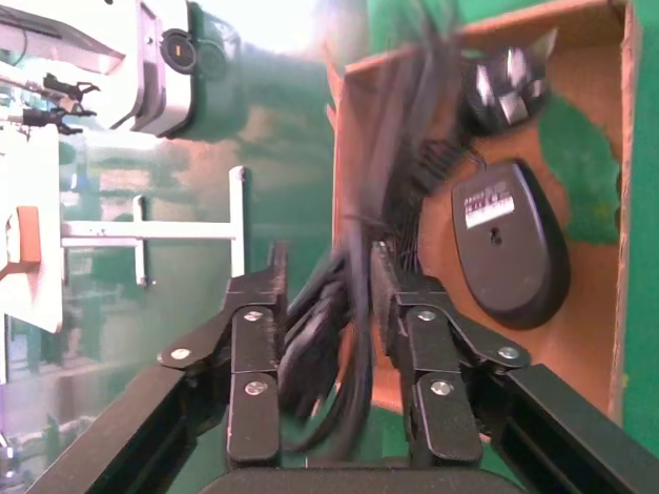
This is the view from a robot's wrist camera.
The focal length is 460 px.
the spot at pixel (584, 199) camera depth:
272 mm
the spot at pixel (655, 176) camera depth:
250 mm
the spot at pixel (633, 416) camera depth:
257 mm
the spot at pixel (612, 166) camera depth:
263 mm
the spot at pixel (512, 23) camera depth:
254 mm
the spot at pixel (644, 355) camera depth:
253 mm
